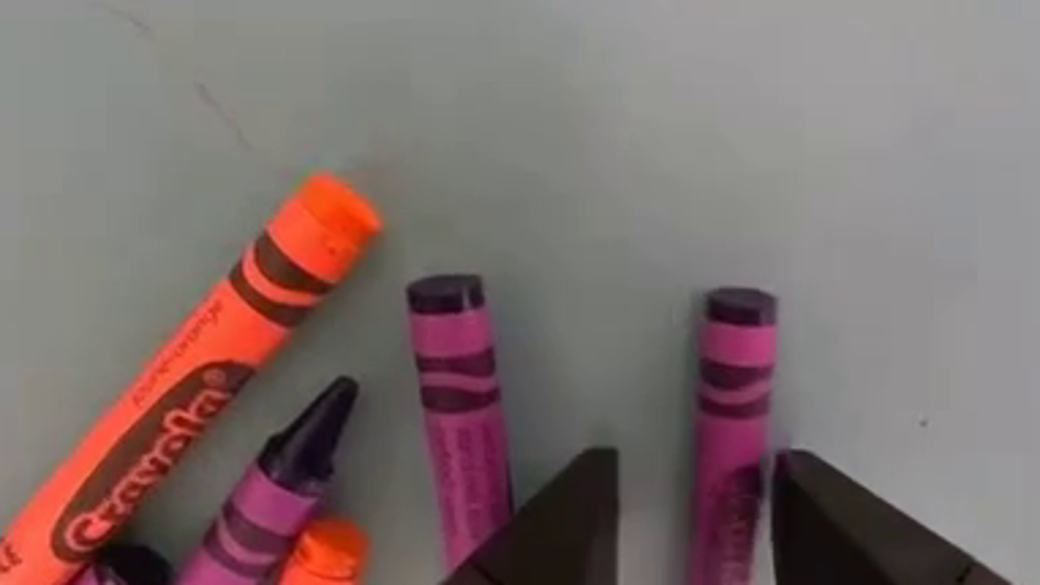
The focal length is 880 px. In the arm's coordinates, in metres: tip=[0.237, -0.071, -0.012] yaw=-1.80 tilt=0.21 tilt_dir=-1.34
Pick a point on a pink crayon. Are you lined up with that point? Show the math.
Pink crayon: pixel (722, 537)
Going straight down, the gripper lands at: (679, 490)
Gap right in the image ~ 0.004 m
Gap up in the image ~ -0.005 m
Image right, in the arm's axes = (cos(yaw), sin(yaw)) = (cos(-1.80), sin(-1.80)) = (-0.227, -0.974)
Image up, in the arm's axes = (-sin(yaw), cos(yaw)) = (0.974, -0.227)
Move = gap right * image right + gap up * image up = 0.004 * (-0.227, -0.974) + (-0.005) * (0.974, -0.227) = (-0.006, -0.003) m
Goal = tip + move = (0.237, -0.071) + (-0.006, -0.003) = (0.231, -0.074) m
Distance to move = sqrt((-0.006)**2 + (-0.003)**2) = 0.007 m
Lined up (within 0.02 m)? 0.007 < 0.02, so yes
